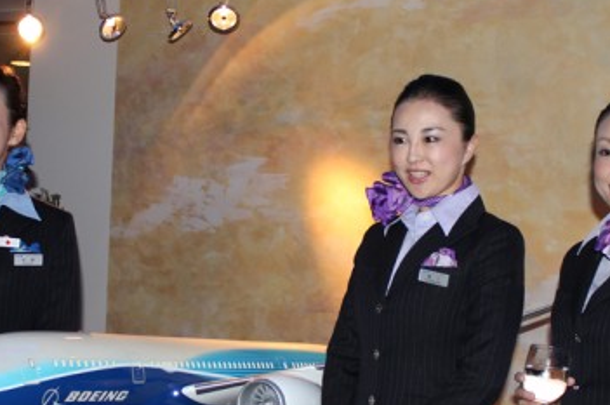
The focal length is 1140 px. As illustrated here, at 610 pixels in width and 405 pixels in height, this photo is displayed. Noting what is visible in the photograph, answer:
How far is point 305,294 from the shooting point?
449cm

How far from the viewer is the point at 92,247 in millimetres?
5098

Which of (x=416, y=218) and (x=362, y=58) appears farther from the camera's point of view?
(x=362, y=58)

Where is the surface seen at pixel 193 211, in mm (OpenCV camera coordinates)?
(-468, 37, 4819)

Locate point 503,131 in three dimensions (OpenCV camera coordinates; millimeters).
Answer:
(691, -247, 4027)

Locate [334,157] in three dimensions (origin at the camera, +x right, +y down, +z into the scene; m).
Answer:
(0.11, -0.17, 4.46)

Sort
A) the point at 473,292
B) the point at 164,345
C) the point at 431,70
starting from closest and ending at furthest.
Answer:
the point at 473,292 < the point at 164,345 < the point at 431,70

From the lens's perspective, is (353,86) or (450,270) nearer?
(450,270)

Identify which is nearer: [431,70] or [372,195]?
[372,195]

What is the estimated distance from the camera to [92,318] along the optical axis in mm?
5088

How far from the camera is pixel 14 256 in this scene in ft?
8.94

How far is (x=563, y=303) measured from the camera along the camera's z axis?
8.48 feet

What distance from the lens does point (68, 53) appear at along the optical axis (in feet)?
17.1

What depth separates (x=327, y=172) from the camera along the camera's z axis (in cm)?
447

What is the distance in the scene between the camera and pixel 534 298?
12.9 ft

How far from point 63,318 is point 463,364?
101cm

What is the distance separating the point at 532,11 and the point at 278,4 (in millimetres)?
1103

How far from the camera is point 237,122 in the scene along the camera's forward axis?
4737mm

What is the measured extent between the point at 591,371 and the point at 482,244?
37 centimetres

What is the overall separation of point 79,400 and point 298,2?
2229 mm

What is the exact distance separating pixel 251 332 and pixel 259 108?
0.91 metres

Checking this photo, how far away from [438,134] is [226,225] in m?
2.17

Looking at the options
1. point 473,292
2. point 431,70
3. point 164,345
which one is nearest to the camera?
point 473,292
